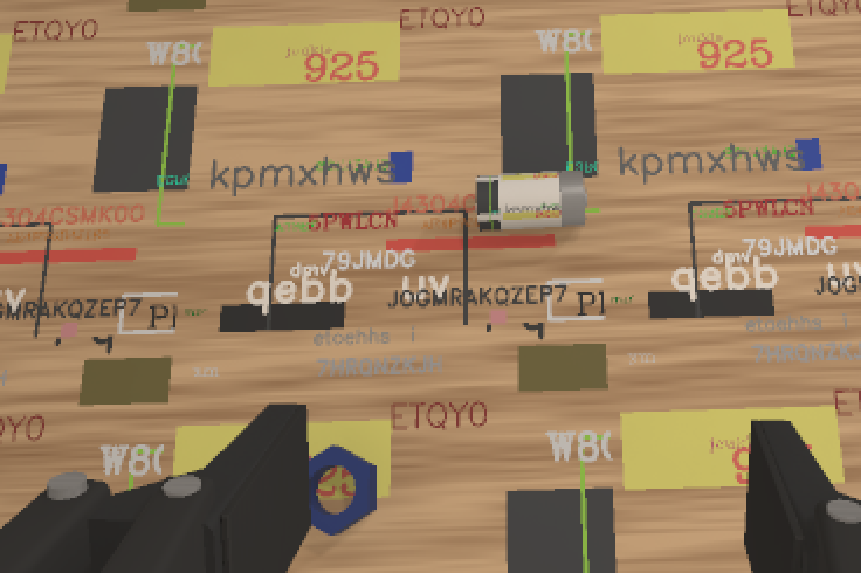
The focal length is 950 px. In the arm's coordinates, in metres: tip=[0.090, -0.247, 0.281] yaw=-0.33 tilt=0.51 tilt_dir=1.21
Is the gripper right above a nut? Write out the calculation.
Nut: pixel (361, 496)
Going straight down, the gripper lands at: (550, 486)
Gap right in the image ≈ -0.080 m
Gap up in the image ≈ -0.007 m
Image right, in the arm's axes = (cos(yaw), sin(yaw)) = (cos(-0.33), sin(-0.33)) = (0.946, -0.324)
Image up, in the arm's axes = (-sin(yaw), cos(yaw)) = (0.324, 0.946)
Move = gap right · image right + gap up · image up = -0.080 · (0.946, -0.324) + (-0.007) · (0.324, 0.946) = (-0.078, 0.019) m
New position = tip + move = (0.090, -0.247) + (-0.078, 0.019) = (0.012, -0.228) m
Length of the move = √((-0.078)² + 0.019²) = 0.080 m
Lined up (within 0.02 m)? 0.080 ≥ 0.02, so no
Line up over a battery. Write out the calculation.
Battery: pixel (529, 199)
Going straight down, the gripper lands at: (550, 486)
Gap right in the image ≈ -0.013 m
Gap up in the image ≈ 0.124 m
Image right, in the arm's axes = (cos(yaw), sin(yaw)) = (cos(-0.33), sin(-0.33)) = (0.946, -0.324)
Image up, in the arm's axes = (-sin(yaw), cos(yaw)) = (0.324, 0.946)
Move = gap right · image right + gap up · image up = -0.013 · (0.946, -0.324) + 0.124 · (0.324, 0.946) = (0.028, 0.122) m
New position = tip + move = (0.090, -0.247) + (0.028, 0.122) = (0.118, -0.125) m
Length of the move = √(0.028² + 0.122²) = 0.125 m
Lined up before the move (within 0.02 m)? 0.125 ≥ 0.02, so no
